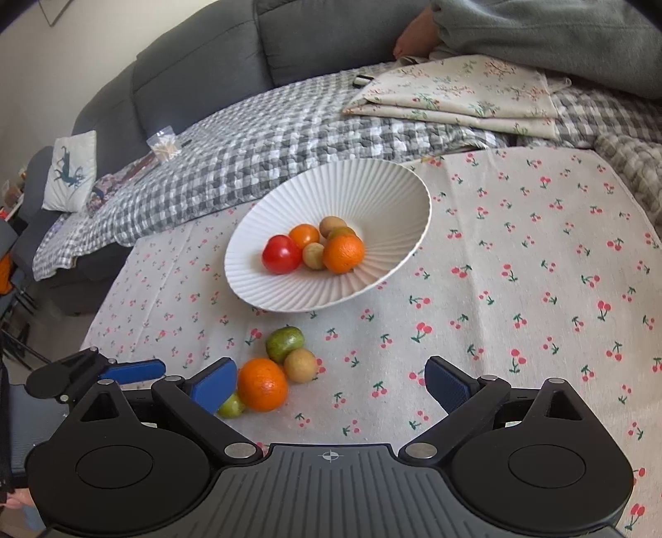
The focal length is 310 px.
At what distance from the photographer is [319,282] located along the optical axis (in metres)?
0.277

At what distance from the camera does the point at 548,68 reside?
0.296 meters

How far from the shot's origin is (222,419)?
24.0 cm

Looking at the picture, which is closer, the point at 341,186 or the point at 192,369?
the point at 192,369

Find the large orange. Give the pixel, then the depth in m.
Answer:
(262,390), 0.215 m

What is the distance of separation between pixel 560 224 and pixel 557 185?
0.188 feet

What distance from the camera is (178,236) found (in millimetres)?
488

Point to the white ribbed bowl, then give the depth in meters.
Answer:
(372, 195), 0.324 meters

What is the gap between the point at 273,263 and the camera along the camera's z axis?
289mm

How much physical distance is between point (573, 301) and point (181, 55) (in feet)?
4.013

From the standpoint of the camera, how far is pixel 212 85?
78.8cm

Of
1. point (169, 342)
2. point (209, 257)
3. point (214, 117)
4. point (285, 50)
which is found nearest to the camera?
point (169, 342)

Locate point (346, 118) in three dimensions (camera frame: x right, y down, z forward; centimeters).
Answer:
(2.1, -25.2, 41.6)

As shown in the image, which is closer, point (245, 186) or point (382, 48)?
point (245, 186)

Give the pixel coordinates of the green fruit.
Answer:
[231,407]

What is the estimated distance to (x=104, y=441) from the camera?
0.049m

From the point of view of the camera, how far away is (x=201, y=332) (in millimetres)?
319

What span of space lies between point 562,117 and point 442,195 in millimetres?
226

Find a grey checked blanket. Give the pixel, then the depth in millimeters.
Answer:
(268, 137), 454 millimeters

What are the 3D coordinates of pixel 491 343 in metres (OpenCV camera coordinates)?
(0.117, 0.042, 0.203)

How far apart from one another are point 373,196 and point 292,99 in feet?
1.560
